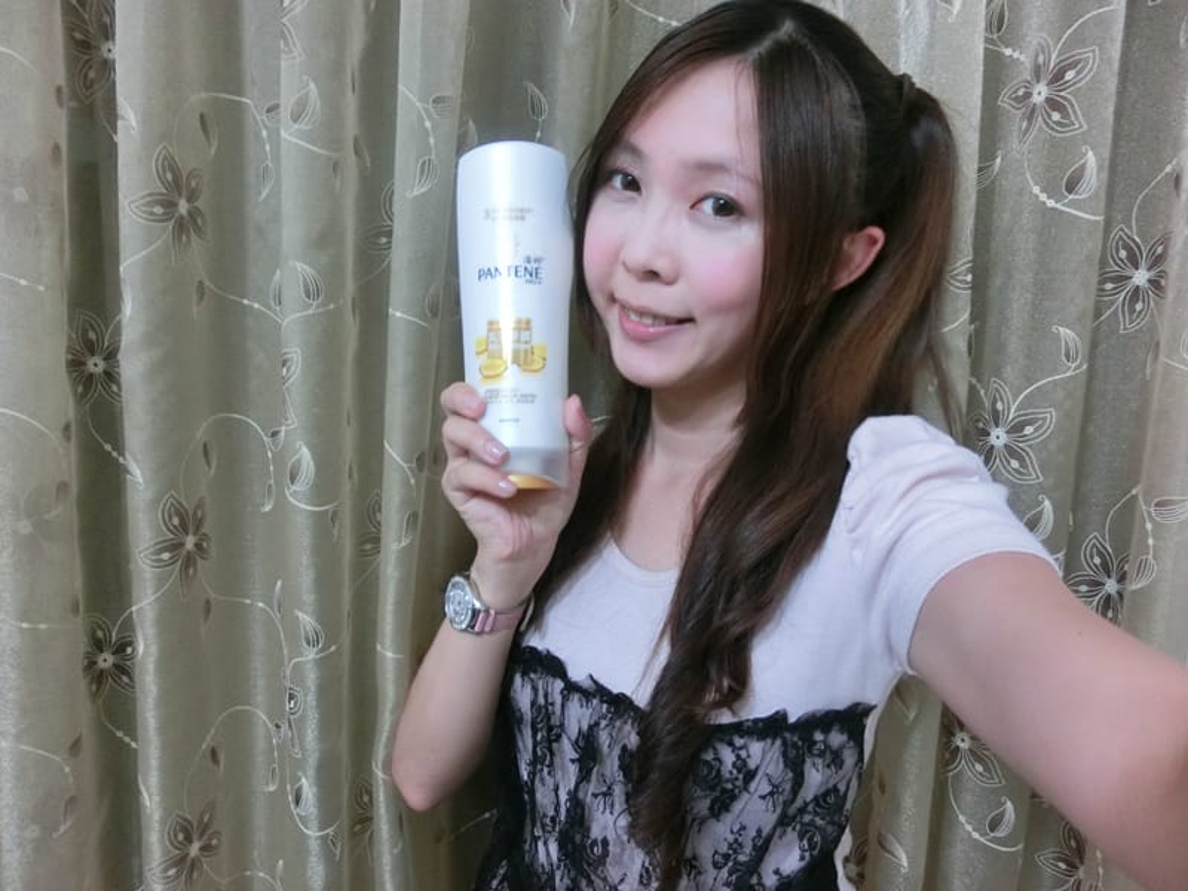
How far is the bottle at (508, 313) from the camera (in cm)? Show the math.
Edges: (510, 140), (526, 488)
True size ≈ 20.7 cm
Size in pixels = √((526 − 510)² + (488 − 140)²) = 348 px
Focal length ≈ 820 px
Depth = focal length × true size / size in pixels = 820 × 20.7 / 348 = 48.8 cm
